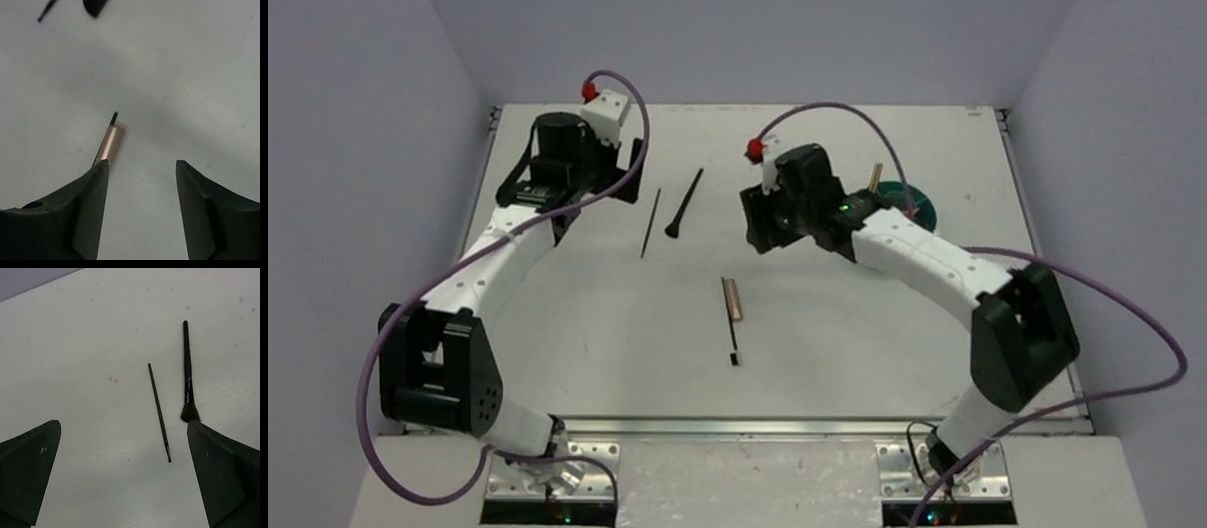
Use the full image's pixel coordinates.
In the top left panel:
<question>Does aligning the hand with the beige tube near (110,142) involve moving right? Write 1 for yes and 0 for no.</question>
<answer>0</answer>
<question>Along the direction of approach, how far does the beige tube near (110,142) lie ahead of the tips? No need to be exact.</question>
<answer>The beige tube near (110,142) is 3 inches ahead.</answer>
